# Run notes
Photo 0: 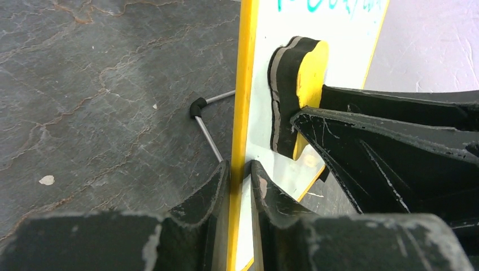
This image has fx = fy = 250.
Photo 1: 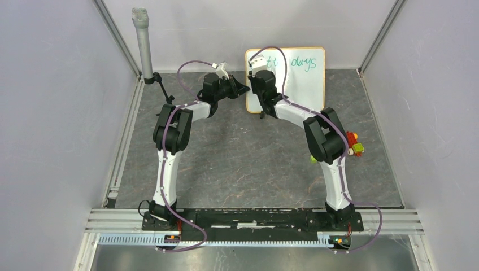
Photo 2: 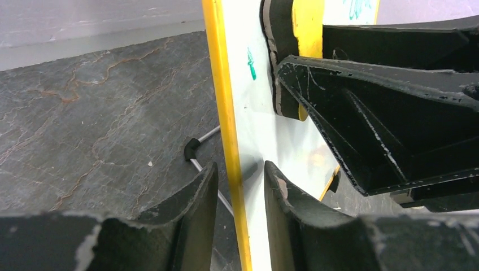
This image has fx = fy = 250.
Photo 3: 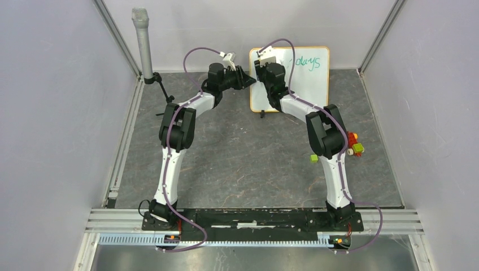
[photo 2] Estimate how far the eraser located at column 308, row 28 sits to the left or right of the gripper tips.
Right: 3.5cm
